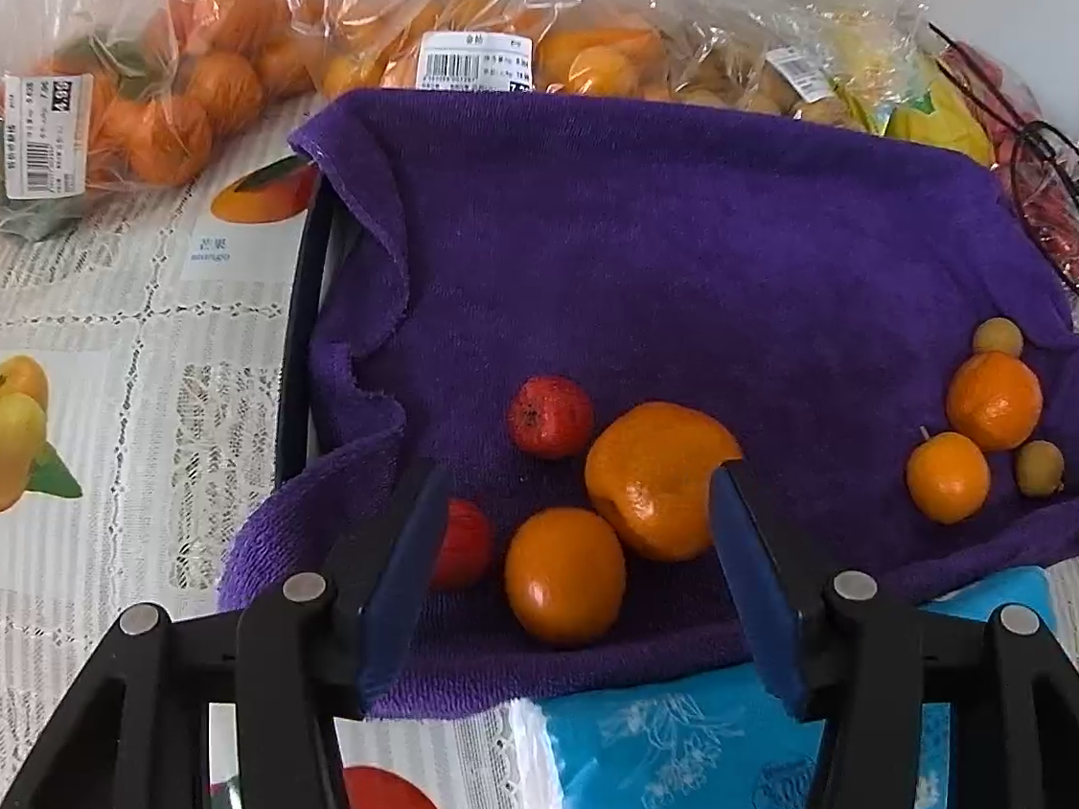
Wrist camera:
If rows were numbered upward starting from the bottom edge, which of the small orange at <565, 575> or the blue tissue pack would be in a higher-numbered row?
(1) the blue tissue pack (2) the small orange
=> (2) the small orange
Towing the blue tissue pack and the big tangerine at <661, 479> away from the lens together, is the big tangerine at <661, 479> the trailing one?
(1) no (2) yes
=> (1) no
